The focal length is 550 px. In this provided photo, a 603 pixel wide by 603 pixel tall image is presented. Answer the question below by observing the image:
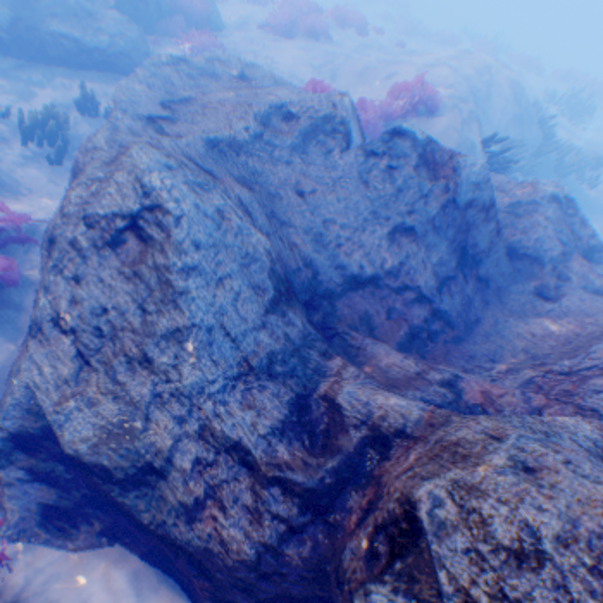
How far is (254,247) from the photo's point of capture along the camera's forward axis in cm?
611

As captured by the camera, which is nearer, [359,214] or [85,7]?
[359,214]

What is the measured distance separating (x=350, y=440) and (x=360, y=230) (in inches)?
138

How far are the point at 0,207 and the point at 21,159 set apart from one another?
3.42 meters

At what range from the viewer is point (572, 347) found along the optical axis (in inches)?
277

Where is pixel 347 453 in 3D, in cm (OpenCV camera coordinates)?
(40, 141, 496)

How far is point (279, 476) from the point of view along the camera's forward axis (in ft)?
15.5

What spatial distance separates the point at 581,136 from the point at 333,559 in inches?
1195

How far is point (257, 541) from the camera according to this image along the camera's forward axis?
178 inches

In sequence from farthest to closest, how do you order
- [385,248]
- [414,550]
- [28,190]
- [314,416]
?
[28,190]
[385,248]
[314,416]
[414,550]

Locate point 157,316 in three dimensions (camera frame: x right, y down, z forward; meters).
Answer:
(-1.51, 0.17, 5.63)

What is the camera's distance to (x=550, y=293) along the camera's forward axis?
850cm

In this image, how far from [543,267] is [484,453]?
575cm

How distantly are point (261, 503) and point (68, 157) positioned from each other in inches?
422

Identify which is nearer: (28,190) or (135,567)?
(135,567)

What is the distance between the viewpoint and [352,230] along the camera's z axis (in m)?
7.74

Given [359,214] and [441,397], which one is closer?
[441,397]

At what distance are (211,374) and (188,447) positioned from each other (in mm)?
739

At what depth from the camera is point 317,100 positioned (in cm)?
881

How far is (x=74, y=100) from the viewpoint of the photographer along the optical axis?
13787 millimetres

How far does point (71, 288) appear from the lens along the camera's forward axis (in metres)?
6.10

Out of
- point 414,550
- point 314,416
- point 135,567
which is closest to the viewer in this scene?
point 414,550

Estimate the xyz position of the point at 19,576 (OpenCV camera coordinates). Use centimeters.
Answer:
(-313, 304, 538)
